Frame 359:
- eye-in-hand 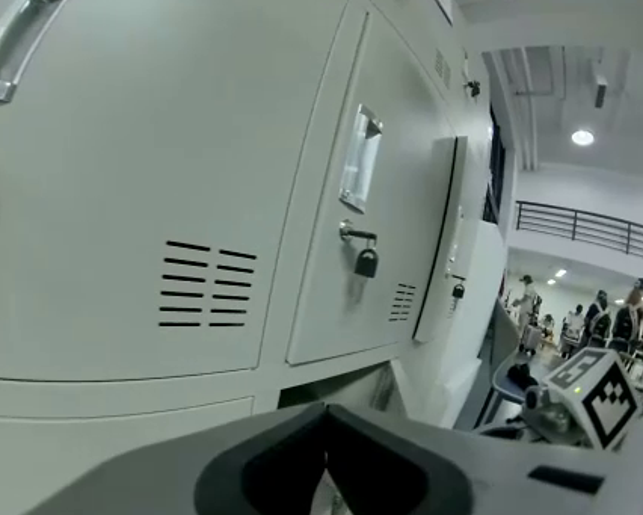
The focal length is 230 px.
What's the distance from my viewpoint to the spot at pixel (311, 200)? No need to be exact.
~202mm
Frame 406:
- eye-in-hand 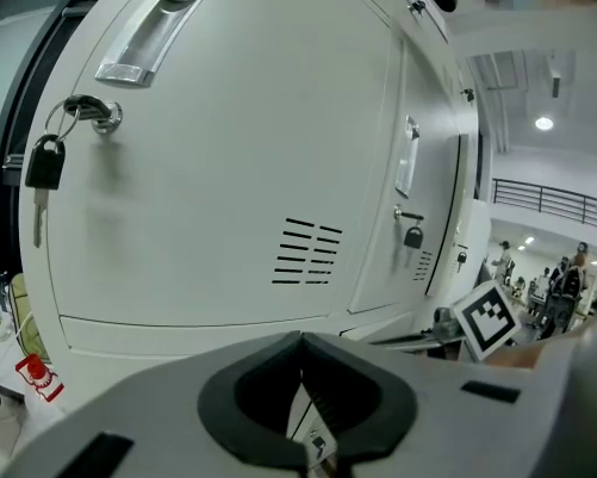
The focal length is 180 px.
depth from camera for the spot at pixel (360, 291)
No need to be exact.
~218mm
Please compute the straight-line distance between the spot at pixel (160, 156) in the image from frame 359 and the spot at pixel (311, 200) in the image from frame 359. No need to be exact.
~121mm
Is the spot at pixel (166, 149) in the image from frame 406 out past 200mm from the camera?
no
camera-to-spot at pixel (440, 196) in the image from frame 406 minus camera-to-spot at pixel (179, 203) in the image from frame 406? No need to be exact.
~198mm
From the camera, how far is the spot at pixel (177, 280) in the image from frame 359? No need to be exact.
~138mm
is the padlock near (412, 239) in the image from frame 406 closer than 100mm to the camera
no
